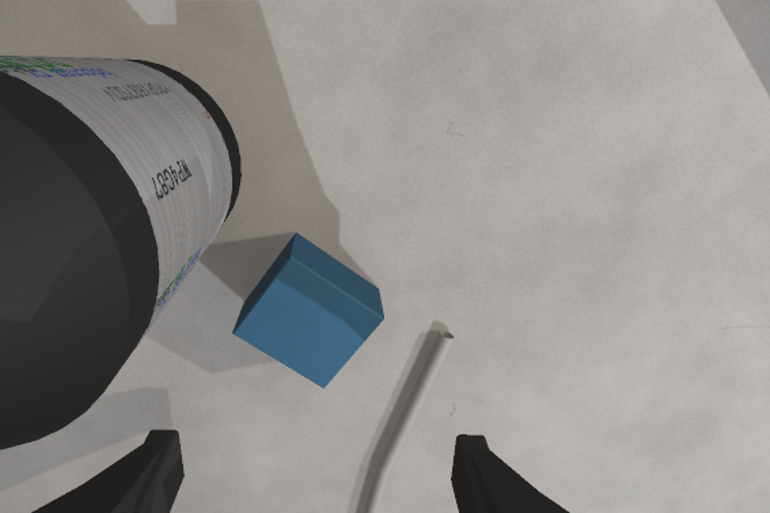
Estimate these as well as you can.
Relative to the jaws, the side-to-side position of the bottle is 1.1 inches to the left.
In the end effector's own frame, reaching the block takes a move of 0.1 inches to the left, 1.1 inches up and 1.1 inches forward.
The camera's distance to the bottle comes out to 2.4 inches.
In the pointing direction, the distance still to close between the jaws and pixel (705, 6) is 2.1 inches.
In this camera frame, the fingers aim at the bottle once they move up.
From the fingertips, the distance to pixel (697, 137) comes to 5.7 inches.
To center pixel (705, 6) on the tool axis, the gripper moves 4.2 inches to the right and 4.3 inches up.
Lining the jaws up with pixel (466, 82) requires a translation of 1.7 inches to the right and 3.5 inches up.
